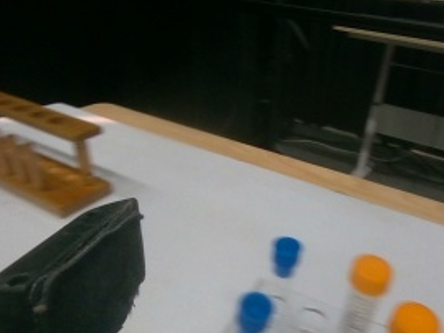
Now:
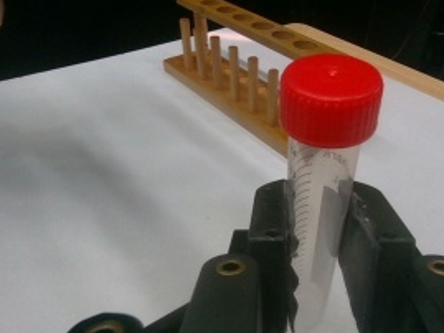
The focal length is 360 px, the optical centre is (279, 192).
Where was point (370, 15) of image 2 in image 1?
[198, 90]
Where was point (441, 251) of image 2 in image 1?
[179, 262]
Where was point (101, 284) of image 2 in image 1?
out of view
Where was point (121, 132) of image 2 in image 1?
out of view
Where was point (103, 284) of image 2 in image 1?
out of view
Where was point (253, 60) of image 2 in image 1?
[10, 137]
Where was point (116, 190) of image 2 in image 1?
out of view
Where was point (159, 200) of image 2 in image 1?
out of view
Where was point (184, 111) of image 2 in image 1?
out of view
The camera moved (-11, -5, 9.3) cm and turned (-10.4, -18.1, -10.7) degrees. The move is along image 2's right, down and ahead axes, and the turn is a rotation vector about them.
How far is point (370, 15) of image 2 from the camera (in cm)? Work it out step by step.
Same point in image 1: (198, 90)
Lens distortion: small
Corrected for the turn = (198, 90) rotated by (10.4, 18.1, 10.7) degrees = (339, 13)
Disparity in x = 339 - 370 = -31 px
Pixels from centre = 339 - 279 = 60 px
Depth = (focal length * move right - pixels from centre * move ahead) / disparity = (360 * (-11) - 60 * 9.3) / (-31) = (-3960 - 558) / (-31) = -4518 / (-31) = 145.7 cm
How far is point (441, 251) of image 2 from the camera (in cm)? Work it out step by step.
Same point in image 1: (179, 262)
Lens distortion: small
Corrected for the turn = (179, 262) rotated by (10.4, 18.1, 10.7) degrees = (291, 186)
Disparity in x = 291 - 441 = -150 px
Pixels from centre = 291 - 279 = 12 px
Depth = (focal length * move right - pixels from centre * move ahead) / disparity = (360 * (-11) - 12 * 9.3) / (-150) = (-3960 - 111.6) / (-150) = -4071.6 / (-150) = 27.1 cm
